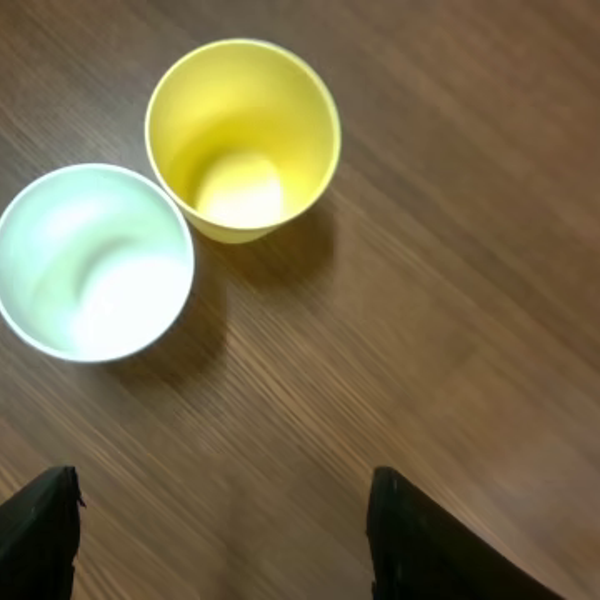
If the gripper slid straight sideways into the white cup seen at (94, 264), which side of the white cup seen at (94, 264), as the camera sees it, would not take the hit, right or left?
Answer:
left
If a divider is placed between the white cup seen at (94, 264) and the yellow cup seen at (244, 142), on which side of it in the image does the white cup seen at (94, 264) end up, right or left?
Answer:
left
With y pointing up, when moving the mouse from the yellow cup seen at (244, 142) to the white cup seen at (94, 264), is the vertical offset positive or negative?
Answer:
negative
